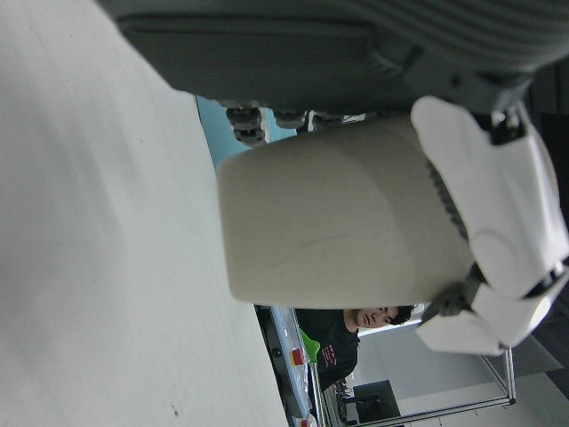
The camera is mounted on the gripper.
### Looking at this photo, what's the depth of the spot at <184, 365>? In centimeters, please. Round it.
About 32 cm

### How far does the camera sit from the spot at <316, 305>? In centimeters, please. Round it.
About 13 cm

### ok so the spot at <443, 265> and the spot at <131, 213>, which one is further away from the camera in this shot
The spot at <131, 213>

### Which one is more in the foreground, the spot at <89, 386> or the spot at <303, 376>?
The spot at <89, 386>

### Checking: how far is the spot at <158, 307> from my camera right now? In centimeters, please. Round it.
About 30 cm

### Estimate the distance that separates the spot at <158, 307> and the spot at <89, 386>. In centimeters, please. Round it.
About 10 cm

### From the spot at <303, 376>, how far is the spot at <184, 365>? In centimeters, please. Round it.
About 55 cm

### How far is the spot at <131, 213> from the spot at <316, 305>? In centimeters, please. Round it.
About 20 cm

